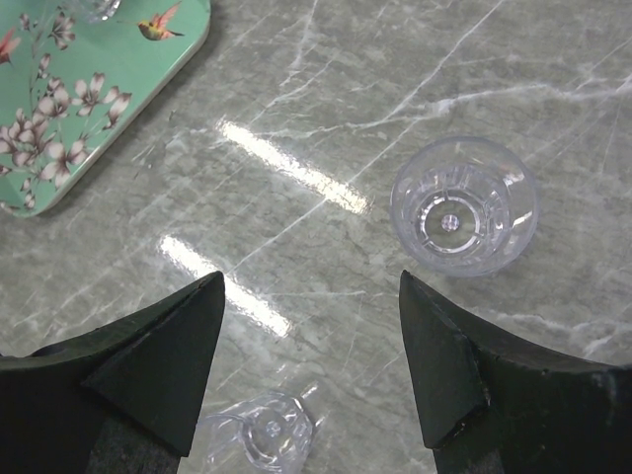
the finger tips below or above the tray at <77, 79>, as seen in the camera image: below
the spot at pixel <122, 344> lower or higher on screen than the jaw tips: lower
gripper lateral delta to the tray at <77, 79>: left 10.4in
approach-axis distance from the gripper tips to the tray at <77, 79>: 12.3in
